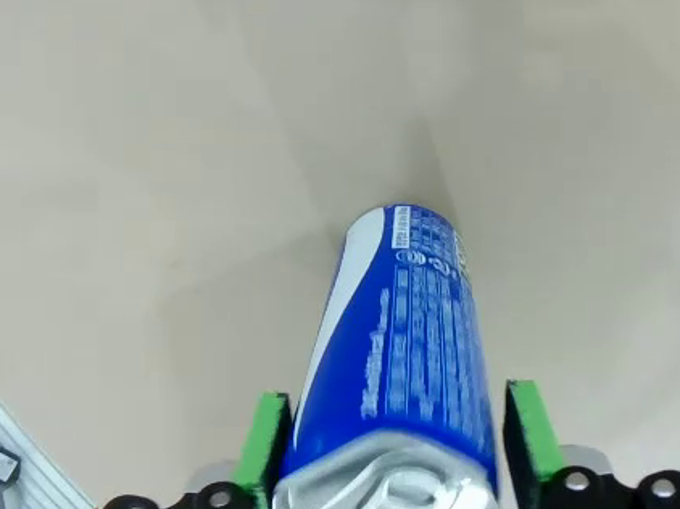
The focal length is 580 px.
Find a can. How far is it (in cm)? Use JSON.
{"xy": [385, 493], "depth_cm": 10.6}
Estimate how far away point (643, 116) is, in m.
0.204
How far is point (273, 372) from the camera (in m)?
0.279
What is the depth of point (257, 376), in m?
0.281
